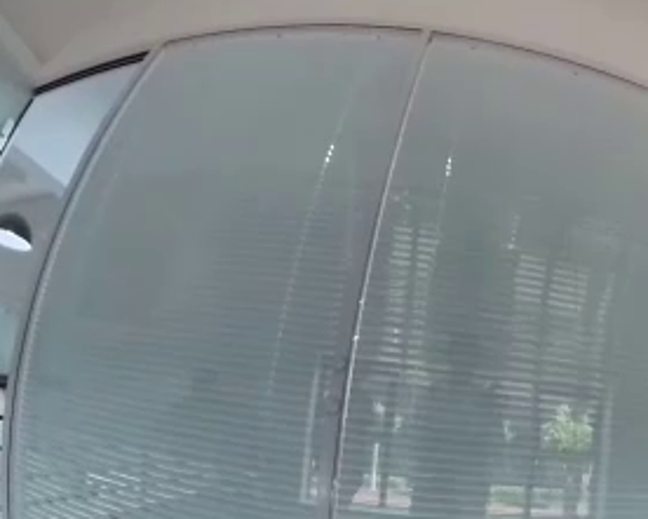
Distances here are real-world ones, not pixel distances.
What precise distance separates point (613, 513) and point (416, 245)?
2.838 ft

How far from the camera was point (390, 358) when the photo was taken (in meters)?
0.81

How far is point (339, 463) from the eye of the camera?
28.96 inches

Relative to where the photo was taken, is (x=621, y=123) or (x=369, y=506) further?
(x=621, y=123)

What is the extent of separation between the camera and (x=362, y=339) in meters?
0.85

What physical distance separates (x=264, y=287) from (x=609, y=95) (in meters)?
1.33

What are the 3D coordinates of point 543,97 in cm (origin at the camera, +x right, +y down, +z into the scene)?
(66.8, -60.6, 107.8)

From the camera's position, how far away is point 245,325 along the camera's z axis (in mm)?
940

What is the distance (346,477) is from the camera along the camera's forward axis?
718 millimetres

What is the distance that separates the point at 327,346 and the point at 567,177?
0.84 metres

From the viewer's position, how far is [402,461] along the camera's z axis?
0.70 m

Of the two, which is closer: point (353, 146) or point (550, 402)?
point (550, 402)

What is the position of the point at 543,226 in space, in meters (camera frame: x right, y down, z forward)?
(0.570, -0.124, 0.864)

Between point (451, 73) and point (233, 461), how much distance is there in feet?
4.35

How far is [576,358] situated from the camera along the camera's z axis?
688 millimetres

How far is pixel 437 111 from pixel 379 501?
1.12 m

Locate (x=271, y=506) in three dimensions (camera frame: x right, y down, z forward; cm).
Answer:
(-16.6, 54.1, 73.4)

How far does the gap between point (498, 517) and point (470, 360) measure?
388 mm

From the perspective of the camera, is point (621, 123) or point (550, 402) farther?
point (621, 123)

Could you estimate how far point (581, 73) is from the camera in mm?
1114

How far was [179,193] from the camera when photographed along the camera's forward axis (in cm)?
119.1
